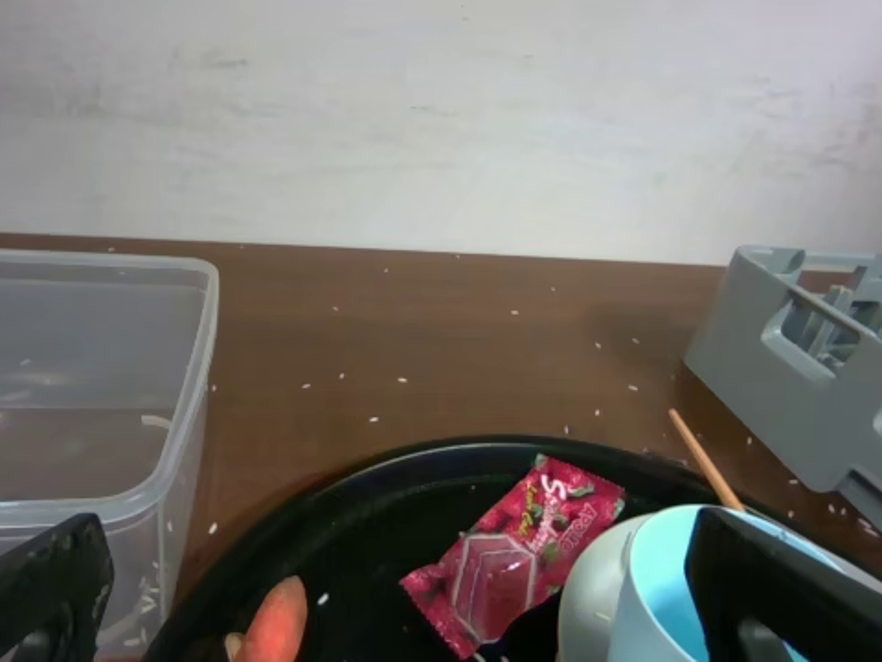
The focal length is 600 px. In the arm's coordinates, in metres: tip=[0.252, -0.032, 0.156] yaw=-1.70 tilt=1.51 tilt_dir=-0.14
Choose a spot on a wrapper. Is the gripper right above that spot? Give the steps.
Wrapper: at (513, 550)
Where the gripper would land: below the picture
Gap right in the picture ≈ 0.077 m
Gap up in the picture ≈ 0.140 m
Picture right, in the arm's axes = (cos(yaw), sin(yaw)) = (cos(-1.70), sin(-1.70)) = (-0.129, -0.992)
Picture up, in the arm's axes = (-sin(yaw), cos(yaw)) = (0.992, -0.129)
Move = gap right * picture right + gap up * picture up = 0.077 * (-0.129, -0.992) + 0.140 * (0.992, -0.129) = (0.129, -0.094) m
Target = tip + move = (0.252, -0.032) + (0.129, -0.094) = (0.381, -0.126) m
Length of the move = sqrt(0.129^2 + (-0.094)^2) = 0.160 m
Lined up (within 0.02 m)? 0.160 >= 0.02, so no
